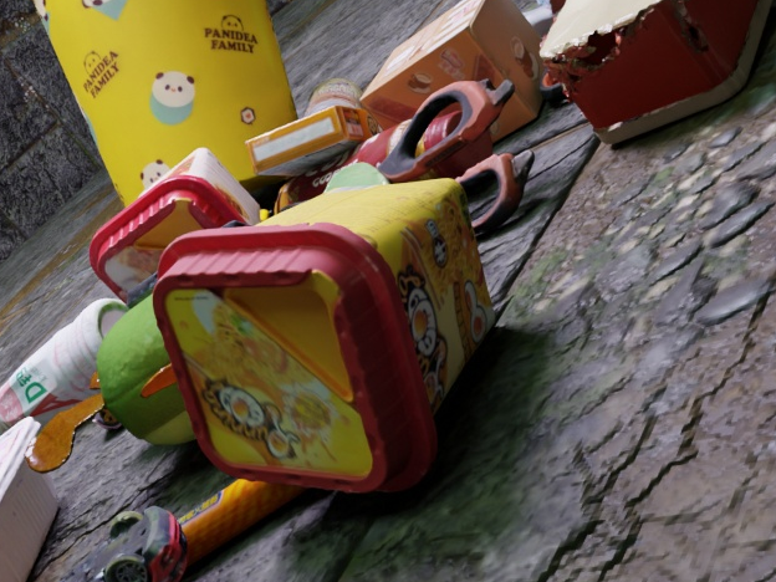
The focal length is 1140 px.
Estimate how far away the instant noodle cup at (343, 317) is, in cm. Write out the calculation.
Edge pixels: (153, 313), (494, 313)
Actual size: about 14.7 cm
Size in the image = 494 - 153 = 341 px
Depth = focal length * actual size / size in the image = 1140 * 14.7 / 341 = 49.1 cm
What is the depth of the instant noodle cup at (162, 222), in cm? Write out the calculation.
Edge pixels: (104, 283), (236, 178)
Actual size: about 13.0 cm
Size in the image = sqrt((236 - 104)^2 + (283 - 178)^2) = 169 px
Depth = focal length * actual size / size in the image = 1140 * 13.0 / 169 = 87.7 cm
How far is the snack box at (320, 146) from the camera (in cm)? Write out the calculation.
Edge pixels: (252, 168), (374, 120)
Actual size: about 9.5 cm
Size in the image = sqrt((374 - 252)^2 + (168 - 120)^2) = 131 px
Depth = focal length * actual size / size in the image = 1140 * 9.5 / 131 = 82.7 cm
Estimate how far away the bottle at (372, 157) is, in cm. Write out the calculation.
Edge pixels: (273, 208), (490, 132)
Actual size: about 15.3 cm
Size in the image = sqrt((490 - 273)^2 + (208 - 132)^2) = 230 px
Depth = focal length * actual size / size in the image = 1140 * 15.3 / 230 = 75.8 cm
